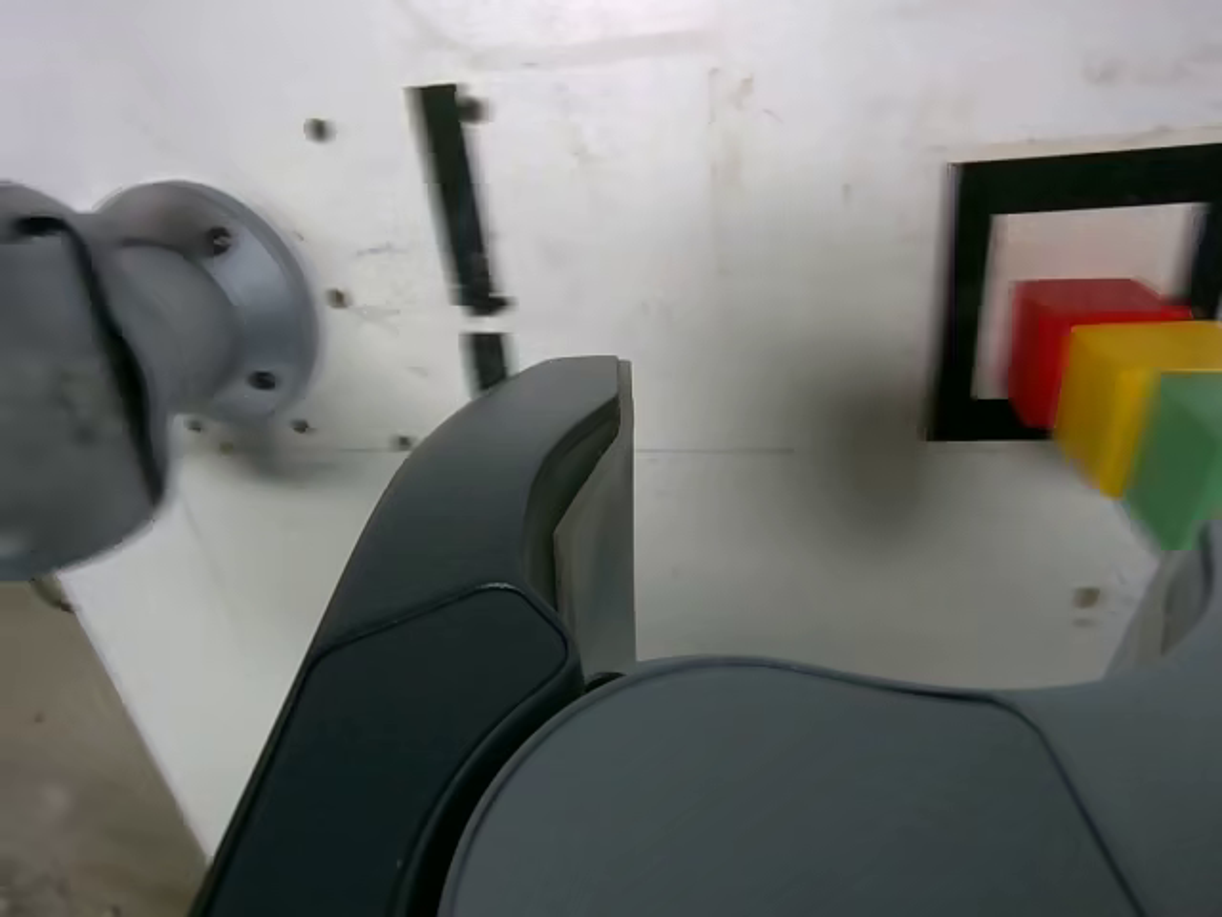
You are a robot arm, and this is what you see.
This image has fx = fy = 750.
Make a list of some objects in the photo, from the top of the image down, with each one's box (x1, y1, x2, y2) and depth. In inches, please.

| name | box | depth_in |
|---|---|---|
| red block | [1008, 279, 1191, 428] | 9.5 |
| yellow block | [1054, 321, 1222, 497] | 8.0 |
| green block | [1125, 373, 1222, 550] | 7.3 |

